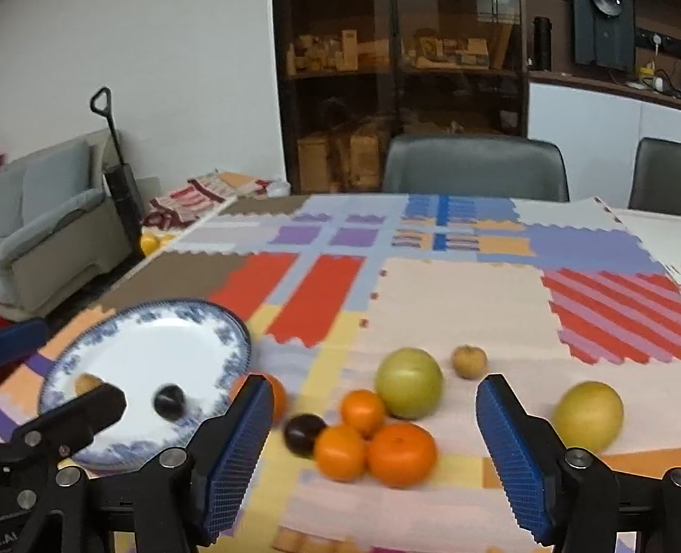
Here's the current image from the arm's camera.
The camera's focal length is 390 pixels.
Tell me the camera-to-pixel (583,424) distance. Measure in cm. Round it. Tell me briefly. That's 19 cm.
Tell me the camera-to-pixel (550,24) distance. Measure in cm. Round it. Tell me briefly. That's 102 cm.
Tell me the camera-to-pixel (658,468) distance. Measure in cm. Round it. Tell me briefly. That's 17 cm.
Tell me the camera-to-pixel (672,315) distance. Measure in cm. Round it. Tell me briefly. That's 31 cm.
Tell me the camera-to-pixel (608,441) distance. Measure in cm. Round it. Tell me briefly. That's 18 cm.
